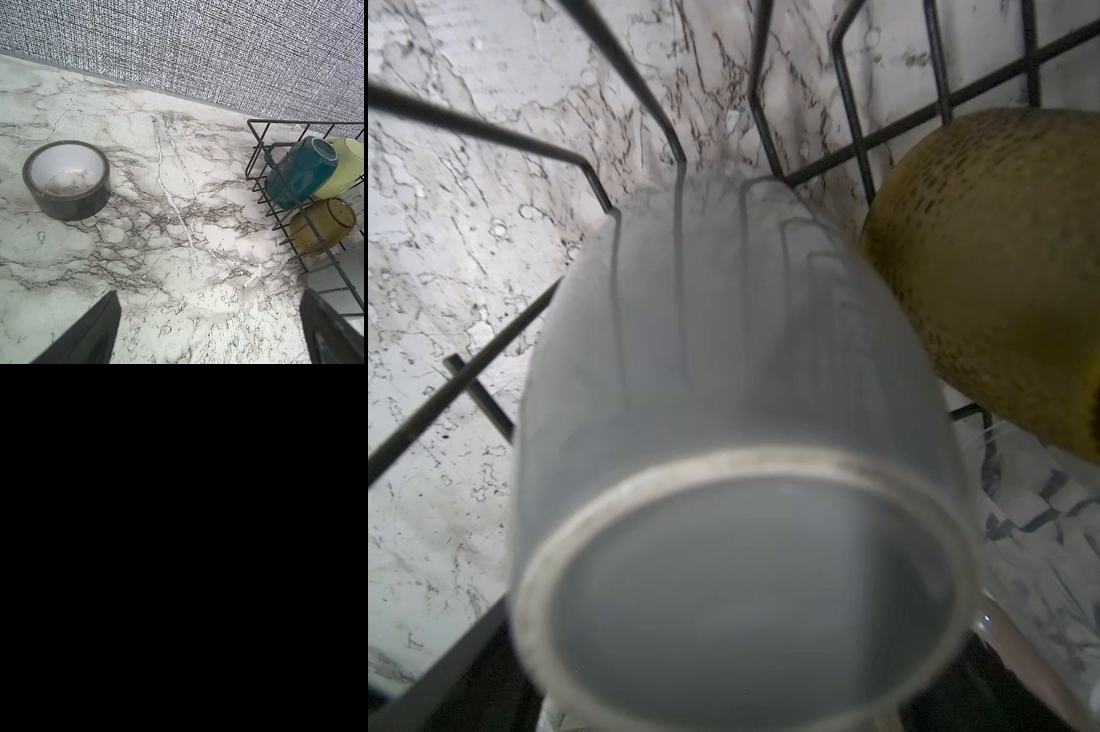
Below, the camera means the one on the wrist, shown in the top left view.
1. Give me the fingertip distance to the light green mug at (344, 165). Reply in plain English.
The gap from the gripper tips to the light green mug at (344, 165) is around 383 mm.
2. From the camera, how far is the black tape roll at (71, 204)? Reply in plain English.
As far as I can tell, the black tape roll at (71, 204) is 249 mm from the camera.
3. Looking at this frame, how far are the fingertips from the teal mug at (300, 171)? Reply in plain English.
From the end effector fingertips to the teal mug at (300, 171) it is 287 mm.
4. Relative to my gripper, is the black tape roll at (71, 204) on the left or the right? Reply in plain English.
From the hand's current position, the black tape roll at (71, 204) is to the left.
